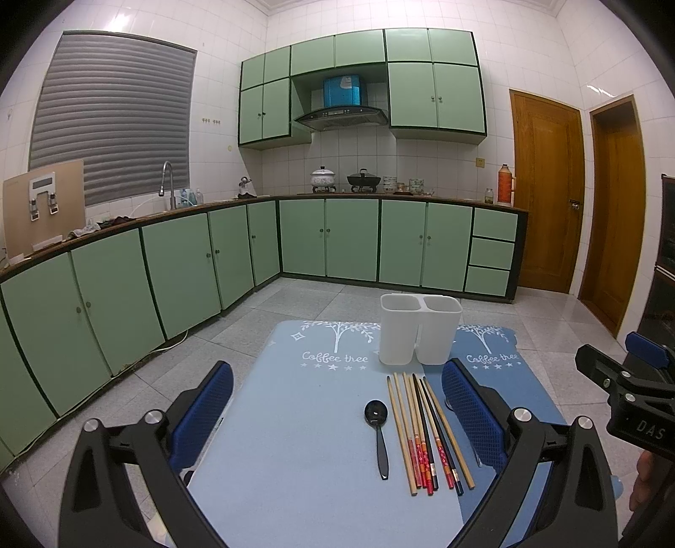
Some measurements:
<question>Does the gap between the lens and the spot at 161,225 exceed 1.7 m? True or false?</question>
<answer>False.</answer>
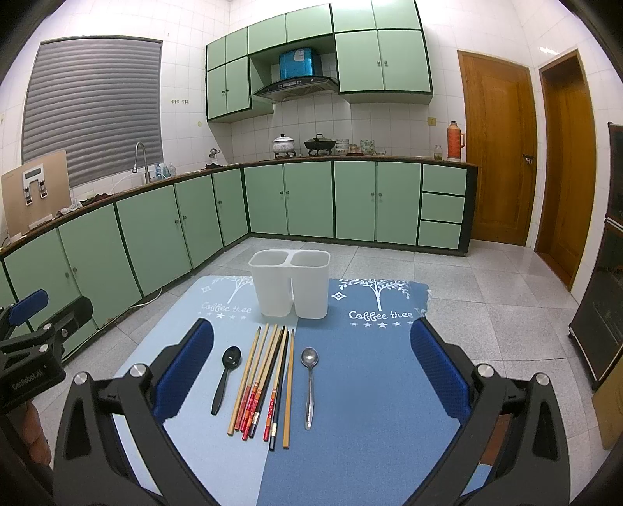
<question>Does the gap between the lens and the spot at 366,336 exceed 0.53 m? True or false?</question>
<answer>False.</answer>
